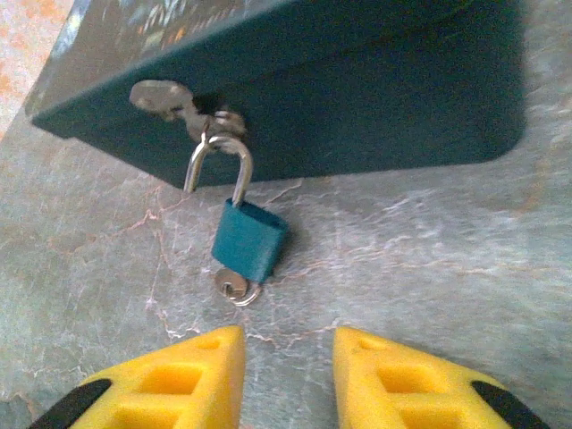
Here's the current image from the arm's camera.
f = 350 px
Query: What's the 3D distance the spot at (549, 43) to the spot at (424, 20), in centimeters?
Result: 7.4
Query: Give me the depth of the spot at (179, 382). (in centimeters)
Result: 7.4
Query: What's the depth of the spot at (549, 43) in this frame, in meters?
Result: 0.106
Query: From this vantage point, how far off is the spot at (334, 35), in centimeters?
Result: 6.8
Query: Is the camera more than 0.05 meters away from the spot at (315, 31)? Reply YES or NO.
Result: YES
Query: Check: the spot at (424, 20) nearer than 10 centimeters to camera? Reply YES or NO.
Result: YES
